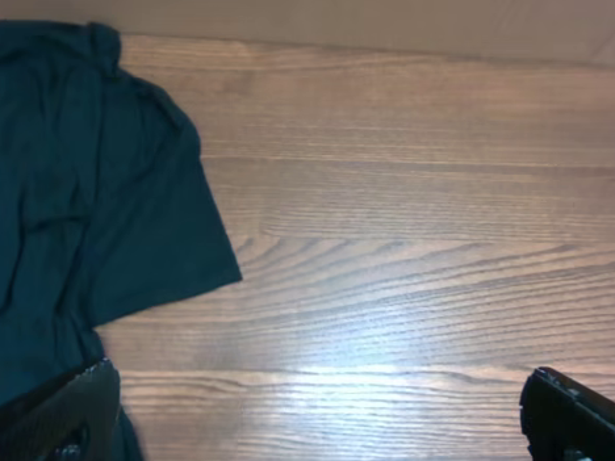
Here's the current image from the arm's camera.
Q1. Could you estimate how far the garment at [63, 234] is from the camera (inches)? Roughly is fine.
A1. Roughly 15 in.

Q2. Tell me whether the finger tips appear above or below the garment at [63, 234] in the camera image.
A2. Below.

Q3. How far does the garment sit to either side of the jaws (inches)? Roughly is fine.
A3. 9 in to the left.

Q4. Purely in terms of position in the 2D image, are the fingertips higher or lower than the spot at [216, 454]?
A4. Higher.

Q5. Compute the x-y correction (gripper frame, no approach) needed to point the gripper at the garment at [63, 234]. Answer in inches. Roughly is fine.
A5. 9 in to the left, then 4 in down.

